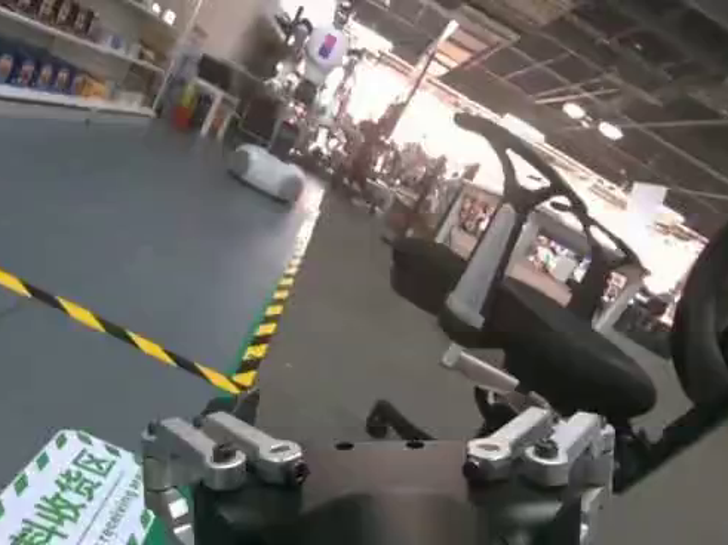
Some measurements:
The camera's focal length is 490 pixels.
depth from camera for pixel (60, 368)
Pixel (60, 368) has a depth from the camera of 903mm.
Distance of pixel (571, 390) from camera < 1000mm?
Yes.
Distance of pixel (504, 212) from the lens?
From the viewpoint of this photo, pixel (504, 212) is 740mm away.
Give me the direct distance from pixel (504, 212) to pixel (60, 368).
Pixel (504, 212) and pixel (60, 368) are 862mm apart.
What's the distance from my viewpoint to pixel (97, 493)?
Pixel (97, 493) is at a depth of 702mm.
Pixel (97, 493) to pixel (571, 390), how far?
The estimated distance from pixel (571, 390) to pixel (97, 493) is 743mm.
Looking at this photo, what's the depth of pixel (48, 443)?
From where the picture was taken, pixel (48, 443) is about 733mm away.
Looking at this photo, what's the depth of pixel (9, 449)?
From the lens, pixel (9, 449) is about 690mm away.
